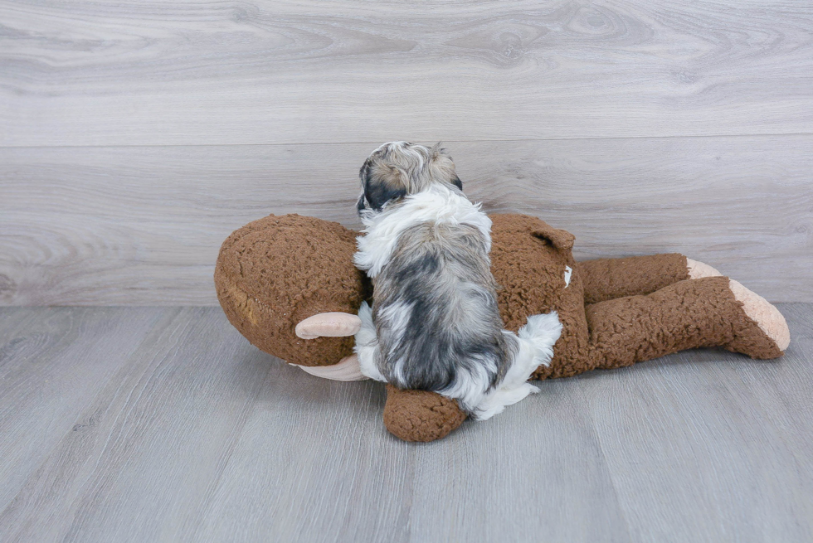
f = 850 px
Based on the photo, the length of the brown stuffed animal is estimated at 0.595 metres.
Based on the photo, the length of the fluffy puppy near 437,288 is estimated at 0.286 metres.
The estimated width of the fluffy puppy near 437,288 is 0.137 metres.
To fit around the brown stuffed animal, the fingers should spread 0.227 metres.
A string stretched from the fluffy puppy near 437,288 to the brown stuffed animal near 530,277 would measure 0.125 metres.
